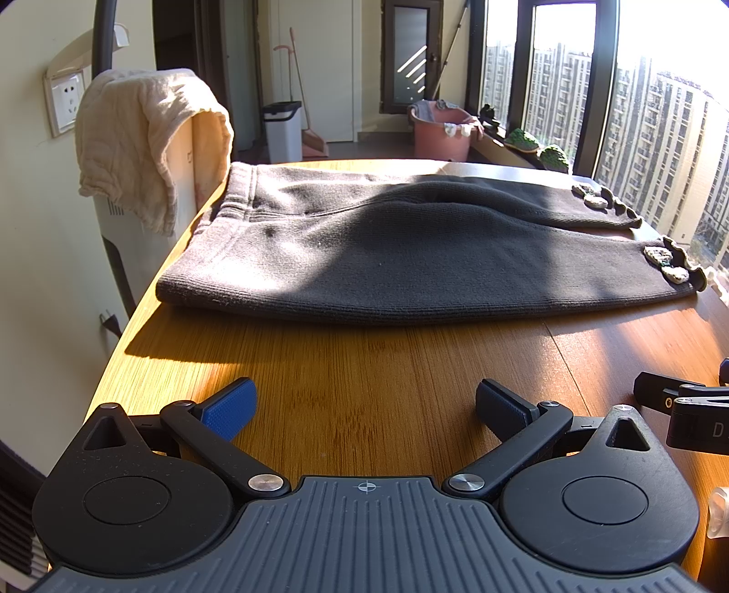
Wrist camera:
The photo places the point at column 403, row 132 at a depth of 243.0 centimeters.
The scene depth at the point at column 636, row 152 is 93.1 centimeters.
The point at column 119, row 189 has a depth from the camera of 28.9 centimeters.
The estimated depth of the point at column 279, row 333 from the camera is 19.3 centimeters.
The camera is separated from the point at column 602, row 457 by 5.9 centimeters.
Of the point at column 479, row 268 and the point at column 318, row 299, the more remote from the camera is the point at column 479, row 268.
